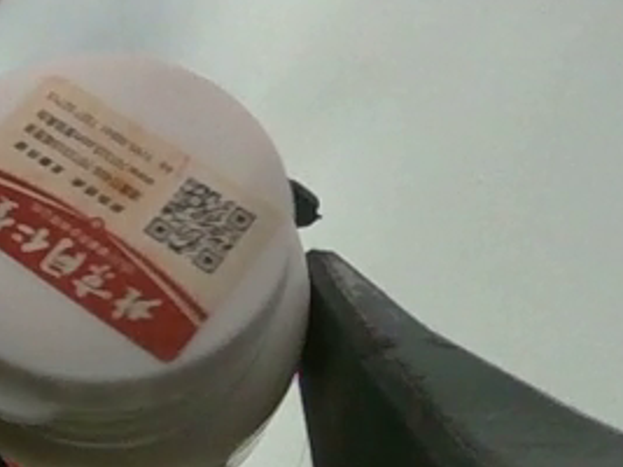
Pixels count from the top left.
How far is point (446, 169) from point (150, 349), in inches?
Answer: 14.5 in
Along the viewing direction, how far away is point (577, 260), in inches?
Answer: 16.1 in
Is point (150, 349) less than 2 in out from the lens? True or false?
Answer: false
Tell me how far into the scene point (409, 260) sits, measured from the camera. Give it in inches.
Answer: 17.7 in
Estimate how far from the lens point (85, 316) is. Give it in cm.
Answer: 9.6 cm
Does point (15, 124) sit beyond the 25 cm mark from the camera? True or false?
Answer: false
